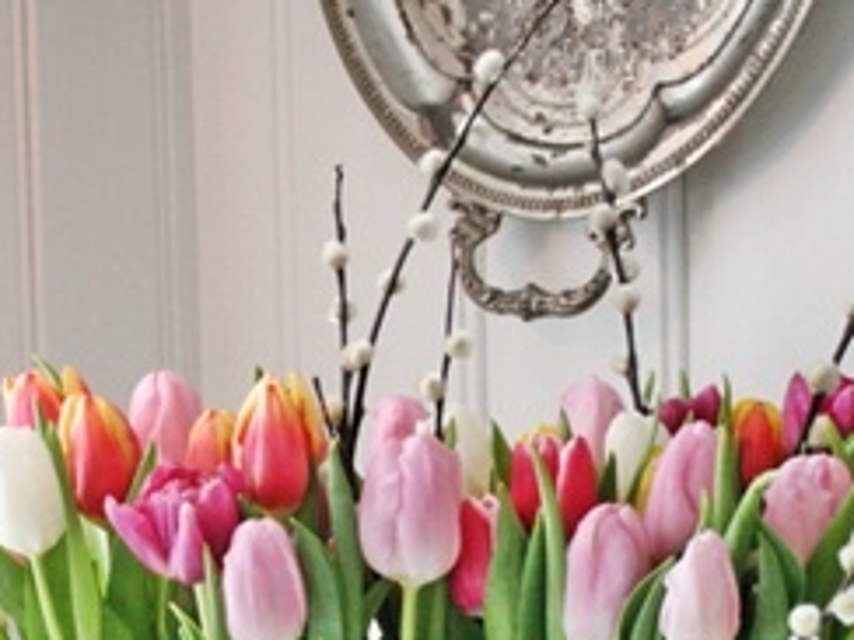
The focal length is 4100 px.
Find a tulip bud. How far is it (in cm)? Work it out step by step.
Position in the image: (411, 508)
Endpoints: (404, 585), (418, 435)
Span in pixels = sqrt((418 - 404)**2 + (585 - 435)**2) = 151 px
Real span ~ 5.4 cm
Depth = focal length * real span / span in pixels = 4100 * 5.4 / 151 = 146.6 cm
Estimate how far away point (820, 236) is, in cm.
175.4
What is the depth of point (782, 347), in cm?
177.0
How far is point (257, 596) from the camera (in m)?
1.443
